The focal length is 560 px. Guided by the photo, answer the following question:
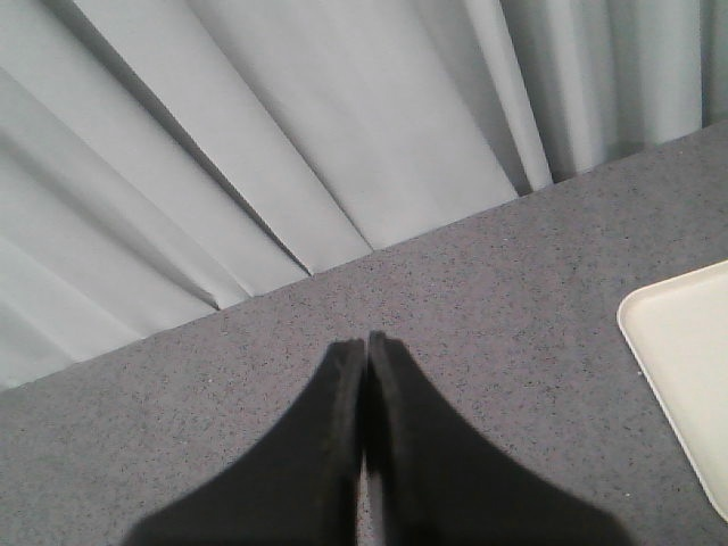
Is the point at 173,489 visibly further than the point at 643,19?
Yes

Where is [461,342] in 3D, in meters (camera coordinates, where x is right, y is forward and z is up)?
(0.099, 0.574, -0.098)

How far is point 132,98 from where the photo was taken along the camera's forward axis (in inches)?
21.16

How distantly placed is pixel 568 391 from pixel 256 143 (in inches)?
14.88

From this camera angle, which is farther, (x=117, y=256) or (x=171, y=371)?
(x=171, y=371)

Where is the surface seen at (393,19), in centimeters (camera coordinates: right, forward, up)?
(2.5, 51.0, 20.7)

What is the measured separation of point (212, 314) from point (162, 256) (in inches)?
4.44

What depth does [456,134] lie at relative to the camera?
1.979 feet

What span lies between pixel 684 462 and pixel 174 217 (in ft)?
1.749

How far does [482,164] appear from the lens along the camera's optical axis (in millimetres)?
636

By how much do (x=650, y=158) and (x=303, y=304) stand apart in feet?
1.442

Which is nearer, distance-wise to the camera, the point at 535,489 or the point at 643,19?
the point at 535,489

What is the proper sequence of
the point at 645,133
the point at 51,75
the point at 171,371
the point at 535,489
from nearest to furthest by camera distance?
the point at 535,489 → the point at 51,75 → the point at 645,133 → the point at 171,371

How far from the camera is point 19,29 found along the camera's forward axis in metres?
0.469

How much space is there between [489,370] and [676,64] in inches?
14.47

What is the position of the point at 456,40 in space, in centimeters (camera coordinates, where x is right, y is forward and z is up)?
(9.1, 55.4, 20.5)

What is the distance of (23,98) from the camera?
0.536m

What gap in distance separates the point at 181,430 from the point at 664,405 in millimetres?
502

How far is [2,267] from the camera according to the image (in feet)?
2.199

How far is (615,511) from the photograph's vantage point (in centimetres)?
42.4

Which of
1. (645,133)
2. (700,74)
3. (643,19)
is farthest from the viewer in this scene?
(645,133)

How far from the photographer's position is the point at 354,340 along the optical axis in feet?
0.391

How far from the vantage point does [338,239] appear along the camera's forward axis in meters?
0.685
